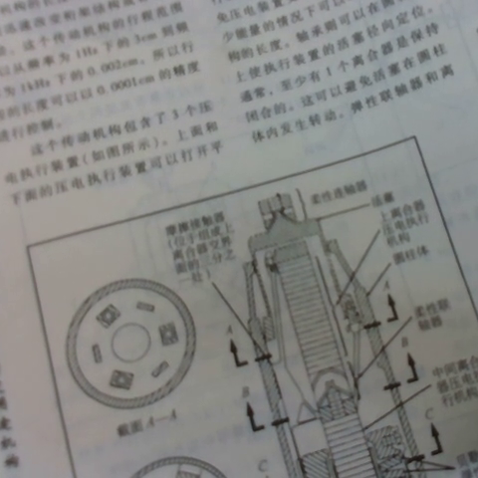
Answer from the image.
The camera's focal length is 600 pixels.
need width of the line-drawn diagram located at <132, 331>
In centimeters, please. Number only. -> 2.7
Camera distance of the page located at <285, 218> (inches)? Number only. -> 5.3
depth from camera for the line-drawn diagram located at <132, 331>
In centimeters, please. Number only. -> 12.9
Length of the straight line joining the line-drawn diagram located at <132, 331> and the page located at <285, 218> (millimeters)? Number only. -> 41
